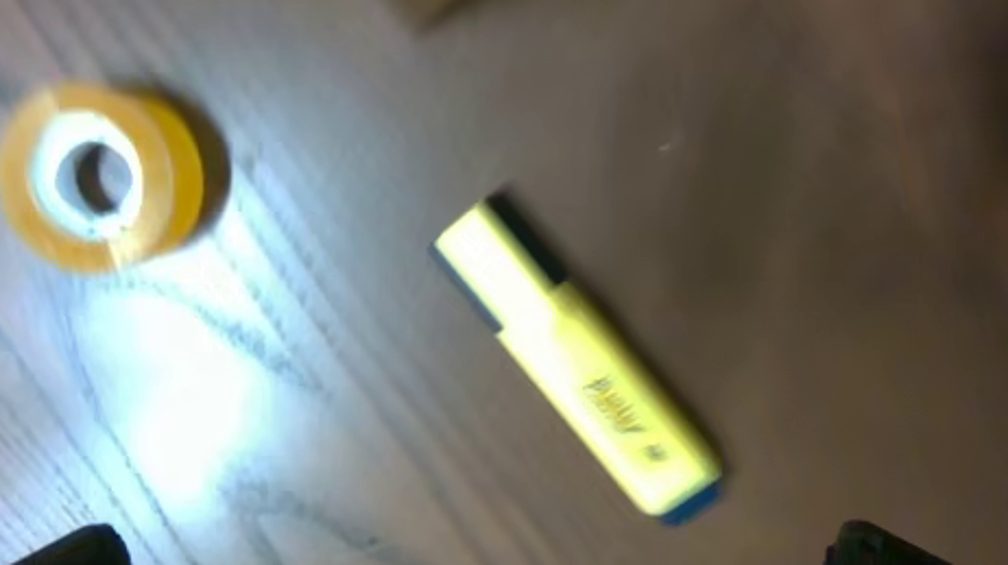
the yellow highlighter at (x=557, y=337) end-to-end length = 0.116 meters
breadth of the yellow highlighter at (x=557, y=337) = 0.028 meters
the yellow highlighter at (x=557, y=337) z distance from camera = 0.207 meters
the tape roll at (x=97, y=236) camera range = 0.209 meters
